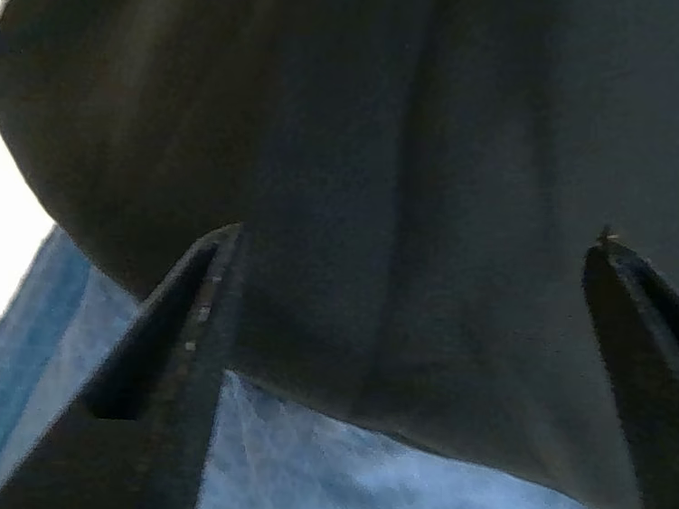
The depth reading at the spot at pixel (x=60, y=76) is 21.8 cm.
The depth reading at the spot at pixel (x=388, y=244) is 15.5 cm.
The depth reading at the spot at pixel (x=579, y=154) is 15.0 cm.
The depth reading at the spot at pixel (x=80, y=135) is 20.0 cm.
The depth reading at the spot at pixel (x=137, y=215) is 17.6 cm.
